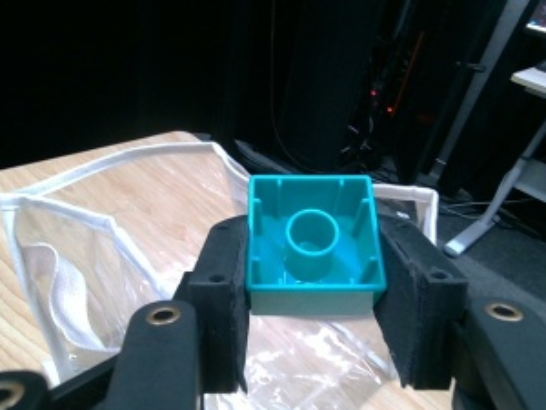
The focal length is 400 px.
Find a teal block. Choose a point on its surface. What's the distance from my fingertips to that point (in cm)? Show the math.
Where the fingertips would meet: pixel (309, 249), depth ≈ 11.2 cm
Teal block: pixel (313, 259), depth ≈ 9.2 cm
Forward = object depth − fingertip depth = 9.2 − 11.2 = -2.0 cm
Right of the fingertips ≈ 0.0 cm
Down from the fingertips ≈ 0.1 cm
Distance = √(forward² + right² + down²) = √((-2.0)² + 0.0² + 0.1²) = 2.0 cm
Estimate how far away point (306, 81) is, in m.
1.625
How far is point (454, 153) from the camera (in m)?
2.085
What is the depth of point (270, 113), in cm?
173.1
